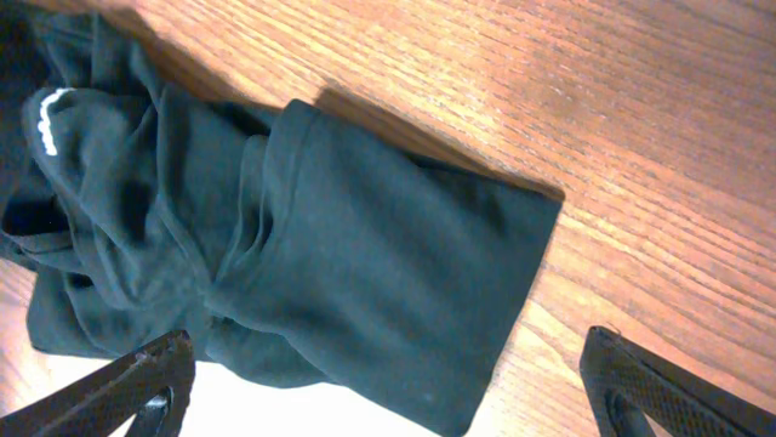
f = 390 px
Question: Give a pixel on the garment, and its distance along the optical axis in mm. Write none for anything that's not in the picture.
Answer: (341, 267), 240 millimetres

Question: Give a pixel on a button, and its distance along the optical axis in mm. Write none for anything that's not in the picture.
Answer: none

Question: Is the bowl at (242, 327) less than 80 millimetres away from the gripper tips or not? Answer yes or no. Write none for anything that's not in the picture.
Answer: none

